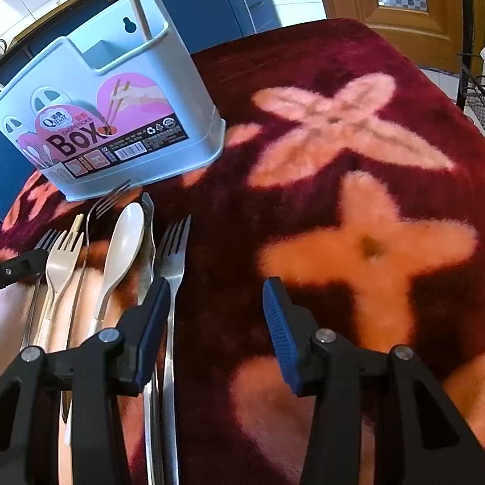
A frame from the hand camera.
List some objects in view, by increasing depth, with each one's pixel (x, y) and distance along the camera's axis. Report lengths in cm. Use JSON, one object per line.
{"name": "metal knife", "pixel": [145, 261], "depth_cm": 15.9}
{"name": "metal fork", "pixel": [171, 249], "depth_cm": 16.0}
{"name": "white plastic spoon", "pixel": [126, 239], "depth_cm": 16.9}
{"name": "metal fork", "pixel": [103, 204], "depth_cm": 22.7}

